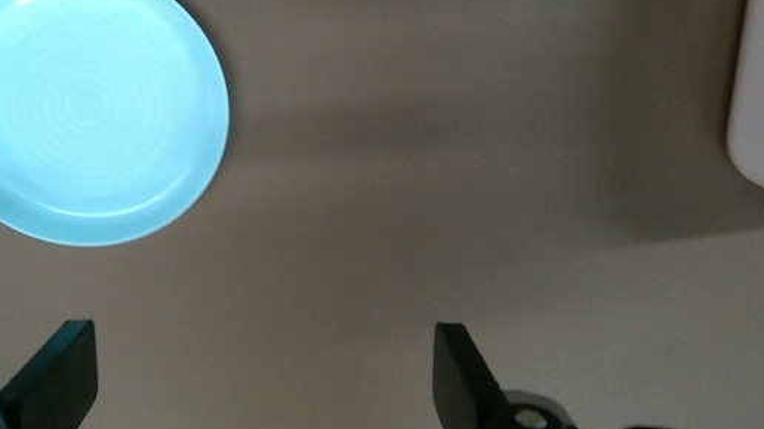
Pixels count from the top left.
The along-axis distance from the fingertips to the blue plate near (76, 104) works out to twenty-two centimetres.
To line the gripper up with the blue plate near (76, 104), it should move fourteen centimetres to the left and seven centimetres up.
